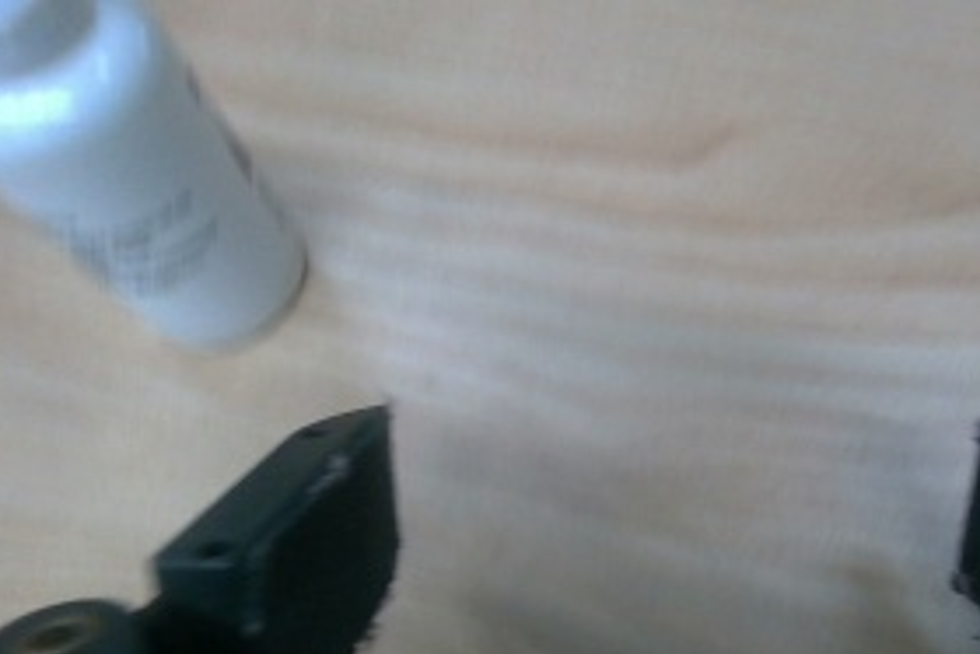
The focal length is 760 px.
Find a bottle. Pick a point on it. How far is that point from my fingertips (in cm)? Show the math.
Where the fingertips would meet: at (664, 463), depth: about 11.2 cm
Bottle: at (110, 166), depth: about 9.8 cm
Forward = object depth - fingertip depth = 9.8 - 11.2 = -1.4 cm
Right of the fingertips: about -7.3 cm
Down from the fingertips: about -3.9 cm
Distance = sqrt(forward^2 + right^2 + down^2) = sqrt((-1.4)^2 + (-7.3)^2 + (-3.9)^2) = 8.4 cm
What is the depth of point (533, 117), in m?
0.155
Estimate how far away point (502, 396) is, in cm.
13.0
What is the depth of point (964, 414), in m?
0.125
